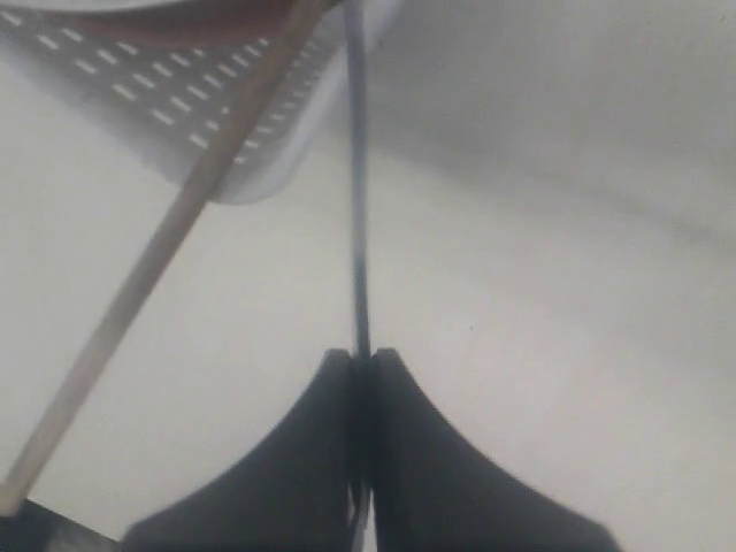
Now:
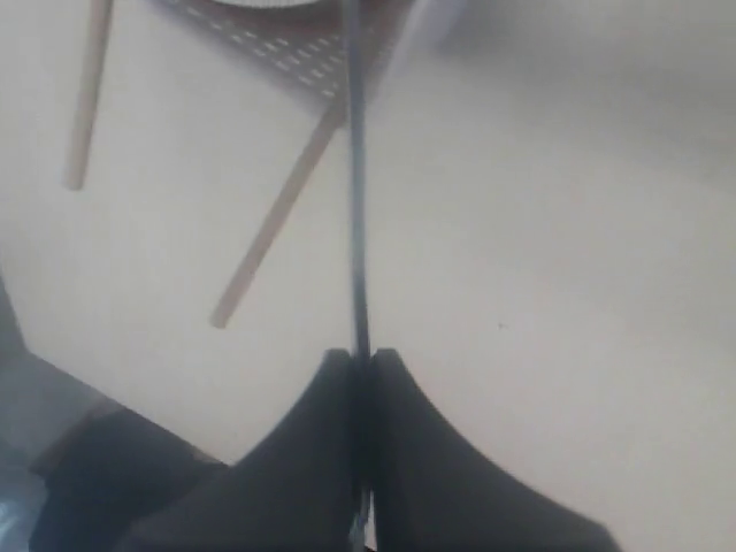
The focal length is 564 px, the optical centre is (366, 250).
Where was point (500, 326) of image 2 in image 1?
hidden
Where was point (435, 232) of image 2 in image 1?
[340, 282]
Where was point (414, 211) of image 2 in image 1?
[314, 255]
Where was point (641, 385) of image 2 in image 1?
[573, 460]
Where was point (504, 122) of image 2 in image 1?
[436, 158]
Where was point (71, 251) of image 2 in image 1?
out of view
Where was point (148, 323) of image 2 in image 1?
out of view
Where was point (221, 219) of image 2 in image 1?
[47, 245]
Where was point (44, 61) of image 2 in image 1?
out of view
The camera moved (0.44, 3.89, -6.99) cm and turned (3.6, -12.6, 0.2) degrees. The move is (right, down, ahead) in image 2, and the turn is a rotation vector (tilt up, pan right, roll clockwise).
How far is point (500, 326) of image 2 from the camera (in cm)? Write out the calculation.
In image 1: hidden, so can't triangulate
Depth ≈ 31.6 cm
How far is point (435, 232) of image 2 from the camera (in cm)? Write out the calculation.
In image 1: (340, 282)
Lens distortion: small
Without the rotation = (340, 282) rotated by (-3.6, 12.6, -0.2) degrees = (465, 318)
Disparity in y = 318 - 232 = 86 px
Pixels from centre = 318 - 250 = 68 px
Depth = (focal length · move down - pixels from centre · move ahead) / disparity = (564 · 3.89 - 68 · (-6.99)) / 86 = (2193.96 - (-475.32)) / 86 = 2669.28 / 86 = 31.0 cm
